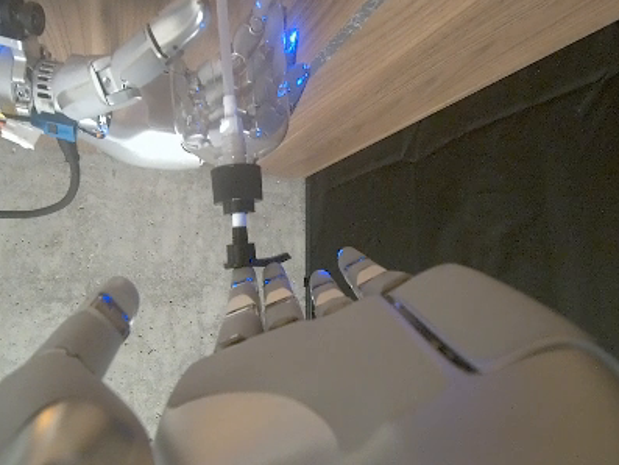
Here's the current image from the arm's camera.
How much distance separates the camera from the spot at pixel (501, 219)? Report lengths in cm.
52.3 cm.
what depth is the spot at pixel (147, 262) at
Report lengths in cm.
76.6 cm.
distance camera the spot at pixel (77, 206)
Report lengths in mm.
708 mm.
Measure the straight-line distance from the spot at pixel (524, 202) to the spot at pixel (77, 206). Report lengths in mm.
814 mm.
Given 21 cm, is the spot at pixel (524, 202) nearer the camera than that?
No.
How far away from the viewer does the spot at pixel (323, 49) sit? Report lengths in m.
0.428 m.
